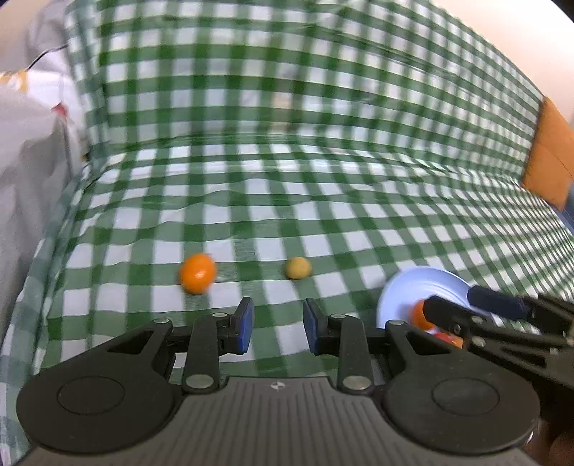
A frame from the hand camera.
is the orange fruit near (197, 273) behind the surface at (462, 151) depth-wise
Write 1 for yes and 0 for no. 0
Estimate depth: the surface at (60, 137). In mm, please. Around 256mm.
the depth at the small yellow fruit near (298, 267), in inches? I'd estimate 11.9in.
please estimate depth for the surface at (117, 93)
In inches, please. Close to 13.7in.
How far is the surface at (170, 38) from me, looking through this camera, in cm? Maybe 32.5cm.
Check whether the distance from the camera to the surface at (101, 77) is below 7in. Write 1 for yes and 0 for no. 0
